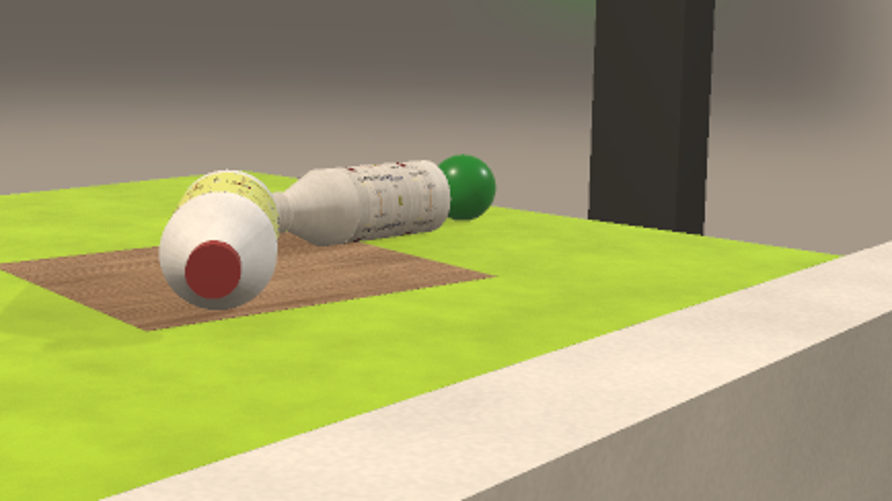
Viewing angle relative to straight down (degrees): 79°
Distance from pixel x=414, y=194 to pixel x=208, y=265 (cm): 31.4 centimetres
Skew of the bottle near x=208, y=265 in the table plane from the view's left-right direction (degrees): 83°
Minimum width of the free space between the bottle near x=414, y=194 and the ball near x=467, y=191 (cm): 3.7 centimetres
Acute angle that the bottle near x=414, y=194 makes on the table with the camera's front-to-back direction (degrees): 45°
